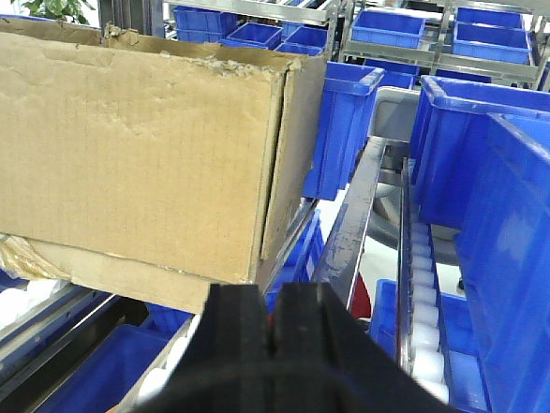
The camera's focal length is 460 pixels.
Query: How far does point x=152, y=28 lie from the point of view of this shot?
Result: Roughly 32.8 in from the viewpoint.
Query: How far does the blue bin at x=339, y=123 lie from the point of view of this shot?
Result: Roughly 24.1 in from the viewpoint.
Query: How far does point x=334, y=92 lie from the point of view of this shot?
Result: Roughly 23.4 in from the viewpoint.
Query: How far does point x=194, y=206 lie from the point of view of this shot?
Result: Roughly 12.9 in from the viewpoint.
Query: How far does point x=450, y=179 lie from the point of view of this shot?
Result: Roughly 23.9 in from the viewpoint.
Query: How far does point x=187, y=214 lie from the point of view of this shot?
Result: Roughly 13.0 in from the viewpoint.
